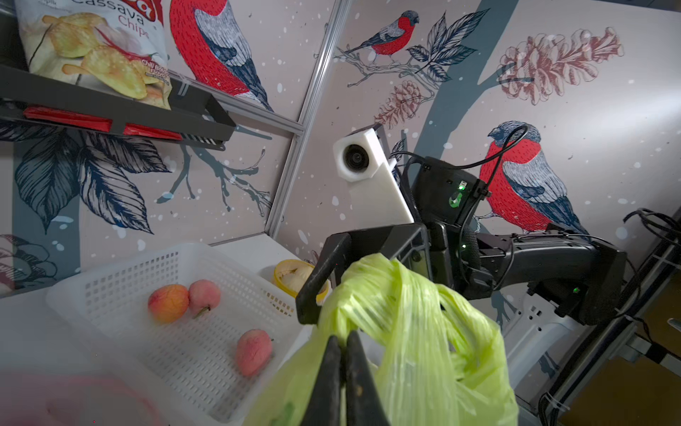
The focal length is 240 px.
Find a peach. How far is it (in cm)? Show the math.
Position in the image: (169, 300)
Edge pixels: (161, 287), (177, 318)
Span in pixels = √((177 − 161)² + (318 − 287)²) = 35 px
True span ≈ 6.4 cm
Depth = focal length × true span / span in pixels = 240 × 6.4 / 35 = 43.9 cm
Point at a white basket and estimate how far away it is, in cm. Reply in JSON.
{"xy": [173, 361], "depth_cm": 41.4}
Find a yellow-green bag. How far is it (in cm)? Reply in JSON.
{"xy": [391, 308], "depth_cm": 10.5}
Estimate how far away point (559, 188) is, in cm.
61.3
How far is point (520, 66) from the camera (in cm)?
62.5
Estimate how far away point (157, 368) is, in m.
0.40
